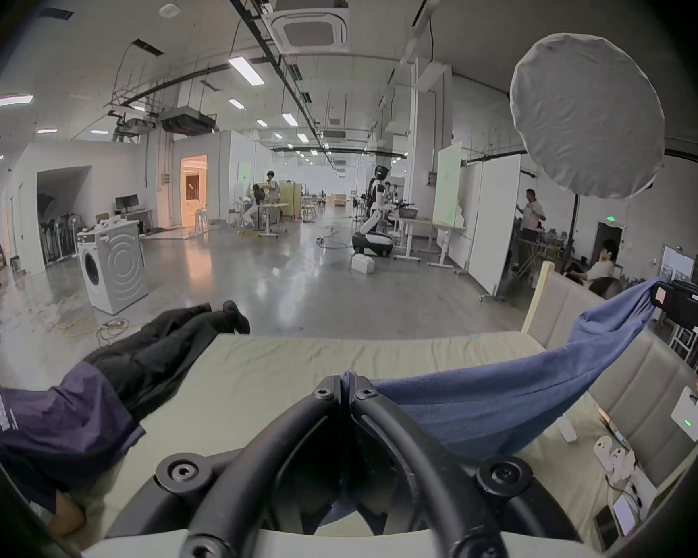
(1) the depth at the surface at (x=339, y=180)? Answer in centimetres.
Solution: approx. 674.1 cm
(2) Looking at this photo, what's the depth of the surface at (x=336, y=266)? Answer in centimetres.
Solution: approx. 335.9 cm
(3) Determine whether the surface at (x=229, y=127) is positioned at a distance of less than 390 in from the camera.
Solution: yes
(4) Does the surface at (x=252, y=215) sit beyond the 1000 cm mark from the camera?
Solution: no
